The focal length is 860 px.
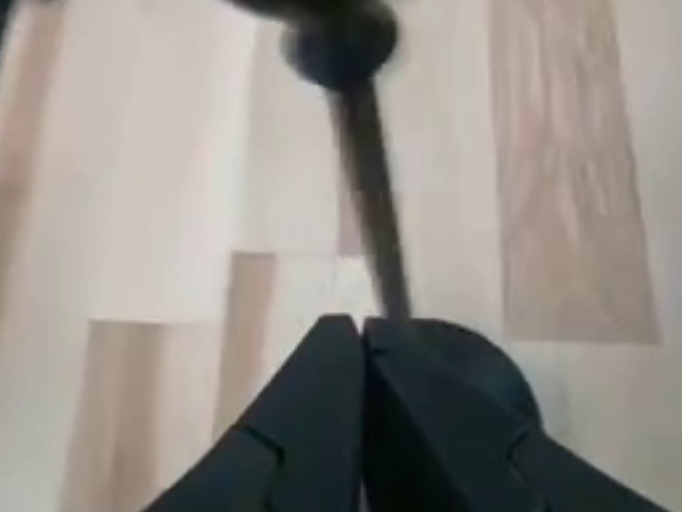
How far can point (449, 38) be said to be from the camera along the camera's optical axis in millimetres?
321

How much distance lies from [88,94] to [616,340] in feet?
0.665

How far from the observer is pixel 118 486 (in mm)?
255

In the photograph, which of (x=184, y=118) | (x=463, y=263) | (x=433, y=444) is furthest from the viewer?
(x=184, y=118)

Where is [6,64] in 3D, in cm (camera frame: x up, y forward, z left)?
(7.4, 32.1, 13.0)

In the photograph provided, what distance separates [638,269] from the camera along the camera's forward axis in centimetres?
28.3

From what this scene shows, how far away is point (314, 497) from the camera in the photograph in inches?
2.48

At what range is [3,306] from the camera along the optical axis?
0.279 m

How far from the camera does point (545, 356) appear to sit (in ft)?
0.888

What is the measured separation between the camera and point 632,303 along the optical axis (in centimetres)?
27.8

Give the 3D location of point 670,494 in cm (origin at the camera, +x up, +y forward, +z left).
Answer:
(-6.7, 25.4, -9.2)

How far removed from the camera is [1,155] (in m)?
0.303

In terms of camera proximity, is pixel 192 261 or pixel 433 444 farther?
pixel 192 261

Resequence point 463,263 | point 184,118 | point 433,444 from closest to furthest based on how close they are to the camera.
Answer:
1. point 433,444
2. point 463,263
3. point 184,118

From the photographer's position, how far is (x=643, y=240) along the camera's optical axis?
287 millimetres

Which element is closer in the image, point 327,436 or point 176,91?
point 327,436

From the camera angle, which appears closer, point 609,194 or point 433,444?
point 433,444

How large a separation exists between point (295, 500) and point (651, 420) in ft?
0.731

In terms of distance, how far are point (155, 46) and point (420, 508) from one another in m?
0.279

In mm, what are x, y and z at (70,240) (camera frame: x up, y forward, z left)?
(5, 289, 93)

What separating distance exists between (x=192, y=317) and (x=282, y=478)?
0.216 m

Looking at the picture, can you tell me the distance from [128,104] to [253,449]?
10.31 inches

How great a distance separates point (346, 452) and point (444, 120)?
9.71 inches
